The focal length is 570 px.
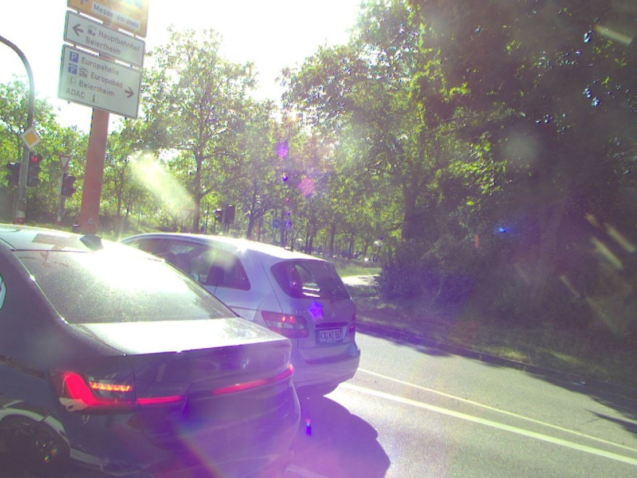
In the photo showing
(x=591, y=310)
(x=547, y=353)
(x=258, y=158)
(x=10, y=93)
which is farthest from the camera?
(x=10, y=93)

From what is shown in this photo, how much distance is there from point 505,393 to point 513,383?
1083mm

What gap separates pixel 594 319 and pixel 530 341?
4.85 feet

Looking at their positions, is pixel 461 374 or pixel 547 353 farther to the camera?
pixel 547 353

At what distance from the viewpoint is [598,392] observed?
9621 millimetres

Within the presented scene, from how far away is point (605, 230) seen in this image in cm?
1780

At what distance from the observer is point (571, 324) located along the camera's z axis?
44.4 feet

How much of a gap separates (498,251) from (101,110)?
1085cm

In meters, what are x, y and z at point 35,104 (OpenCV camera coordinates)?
(-20.15, -9.23, 39.49)

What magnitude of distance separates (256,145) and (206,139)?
2880mm

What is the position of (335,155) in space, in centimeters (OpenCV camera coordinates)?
(83, -415, 2955)

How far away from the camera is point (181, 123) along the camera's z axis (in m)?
39.5

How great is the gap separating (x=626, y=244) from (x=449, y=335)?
22.7 ft

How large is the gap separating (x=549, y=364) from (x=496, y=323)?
11.8 ft

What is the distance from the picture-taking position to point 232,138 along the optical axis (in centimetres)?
3289

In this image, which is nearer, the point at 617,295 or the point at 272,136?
the point at 617,295

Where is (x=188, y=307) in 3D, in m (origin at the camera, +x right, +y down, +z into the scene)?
(-0.73, 0.37, 3.11)

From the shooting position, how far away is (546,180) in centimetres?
1422

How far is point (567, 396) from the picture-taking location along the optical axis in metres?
8.79

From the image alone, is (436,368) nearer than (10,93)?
Yes

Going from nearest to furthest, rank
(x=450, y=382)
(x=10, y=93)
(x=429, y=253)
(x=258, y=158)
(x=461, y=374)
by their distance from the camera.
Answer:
(x=450, y=382), (x=461, y=374), (x=429, y=253), (x=258, y=158), (x=10, y=93)

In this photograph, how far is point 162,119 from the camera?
113 feet

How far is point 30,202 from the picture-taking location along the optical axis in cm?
7773
